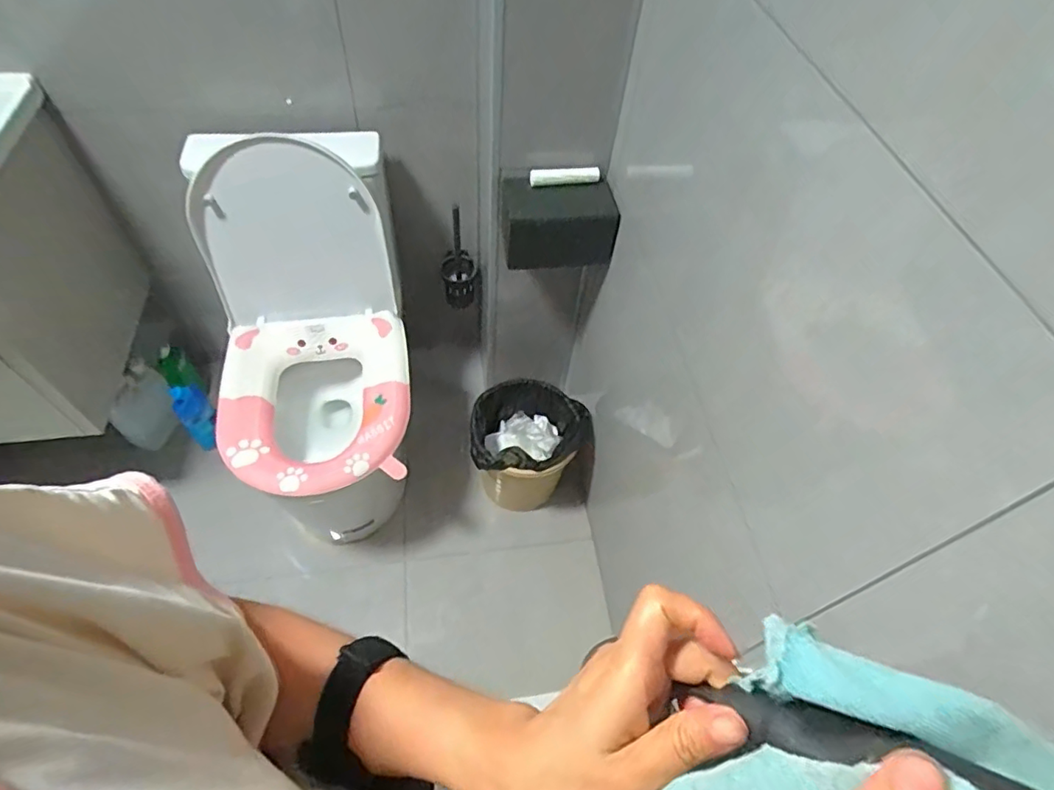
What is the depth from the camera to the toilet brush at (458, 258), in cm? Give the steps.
Edge pixels: (452, 208), (471, 304)
Actual size across the line of sight ≈ 25.7 cm
Size in the image = √((471 − 452)² + (304 − 208)²) = 98 px
Focal length ≈ 560 px
Distance from the camera = focal length × actual size ÷ size in the image = 560 × 25.7 ÷ 98 = 146.9 cm
